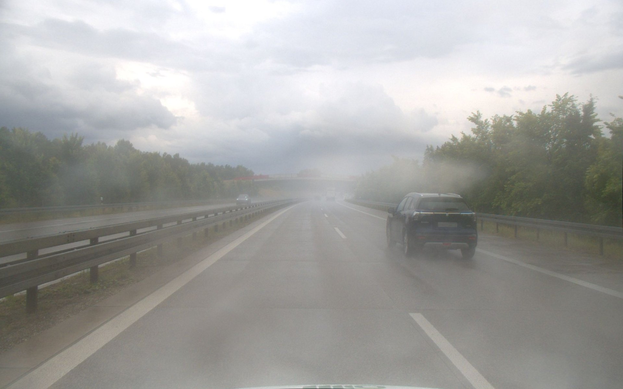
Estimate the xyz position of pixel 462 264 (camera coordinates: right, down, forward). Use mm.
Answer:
(3074, 1468, 11019)

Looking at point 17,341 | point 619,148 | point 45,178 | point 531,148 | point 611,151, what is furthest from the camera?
point 45,178

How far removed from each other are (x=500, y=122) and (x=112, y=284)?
93.0ft

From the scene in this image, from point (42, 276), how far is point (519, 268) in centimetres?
868

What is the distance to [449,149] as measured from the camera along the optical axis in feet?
129

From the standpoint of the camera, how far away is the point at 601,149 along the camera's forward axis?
20.7 metres

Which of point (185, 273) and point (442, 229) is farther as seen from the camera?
point (442, 229)

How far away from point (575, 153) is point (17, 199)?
34.4 m

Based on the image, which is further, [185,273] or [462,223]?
[462,223]

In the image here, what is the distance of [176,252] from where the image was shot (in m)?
13.5

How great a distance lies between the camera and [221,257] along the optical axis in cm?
1271

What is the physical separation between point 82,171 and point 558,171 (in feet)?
120

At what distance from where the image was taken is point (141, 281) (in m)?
9.18

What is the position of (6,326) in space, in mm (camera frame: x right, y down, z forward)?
(-3505, 1464, 5932)

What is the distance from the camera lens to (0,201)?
104 ft

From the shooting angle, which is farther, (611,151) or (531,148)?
(531,148)

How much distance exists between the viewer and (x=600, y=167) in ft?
62.5

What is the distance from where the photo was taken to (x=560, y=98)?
2467 cm

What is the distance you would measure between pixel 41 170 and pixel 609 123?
116 ft

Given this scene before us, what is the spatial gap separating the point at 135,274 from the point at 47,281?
350cm

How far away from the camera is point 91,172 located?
4732cm

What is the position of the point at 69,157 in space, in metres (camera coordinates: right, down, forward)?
(-20.42, -2.65, 43.33)

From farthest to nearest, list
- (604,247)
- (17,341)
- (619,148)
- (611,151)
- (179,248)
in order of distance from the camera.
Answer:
(611,151) > (619,148) > (604,247) > (179,248) > (17,341)
